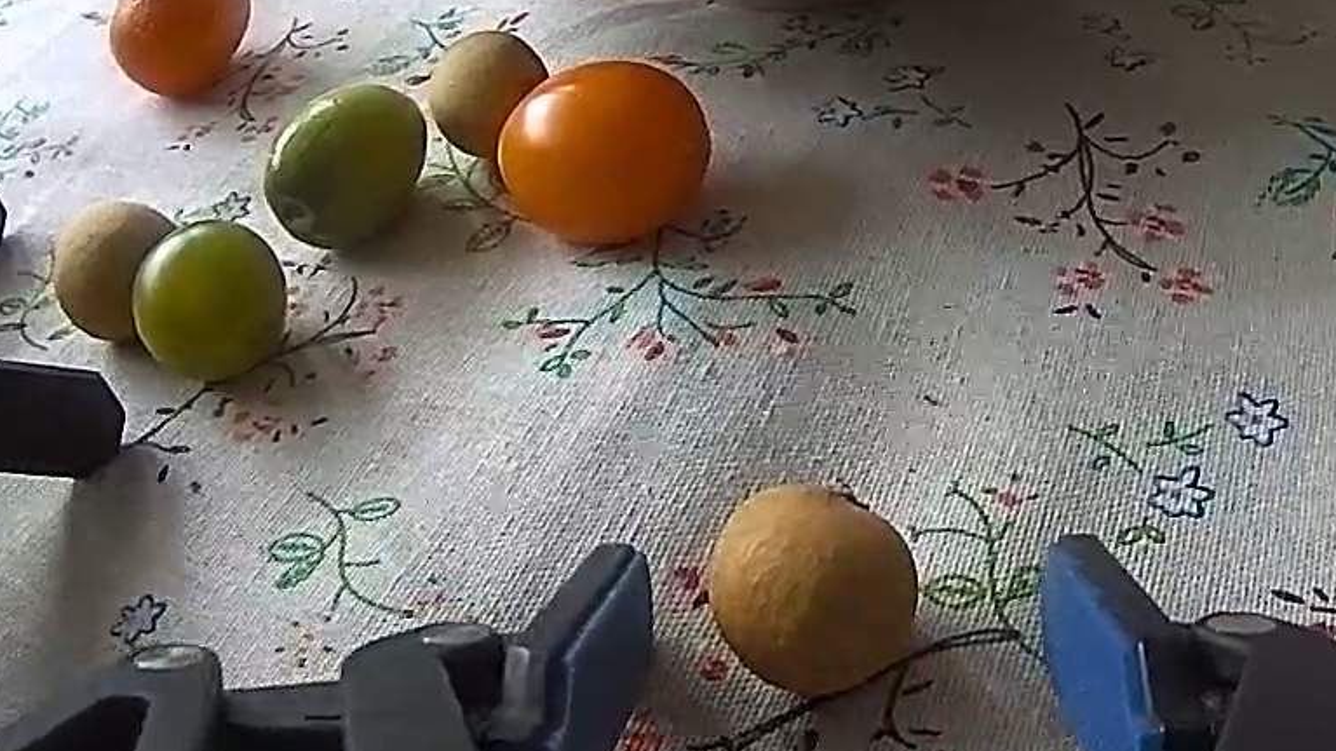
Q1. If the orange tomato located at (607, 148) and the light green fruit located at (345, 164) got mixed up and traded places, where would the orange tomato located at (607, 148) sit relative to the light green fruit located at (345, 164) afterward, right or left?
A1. Left.

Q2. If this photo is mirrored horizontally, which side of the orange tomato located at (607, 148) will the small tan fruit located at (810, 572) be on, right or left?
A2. Left.

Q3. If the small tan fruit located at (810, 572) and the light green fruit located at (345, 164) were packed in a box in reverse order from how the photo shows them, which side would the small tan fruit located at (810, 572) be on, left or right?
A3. Left.

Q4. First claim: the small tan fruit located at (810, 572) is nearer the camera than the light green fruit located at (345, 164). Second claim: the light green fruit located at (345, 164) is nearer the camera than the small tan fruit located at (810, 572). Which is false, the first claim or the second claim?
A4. The second claim.

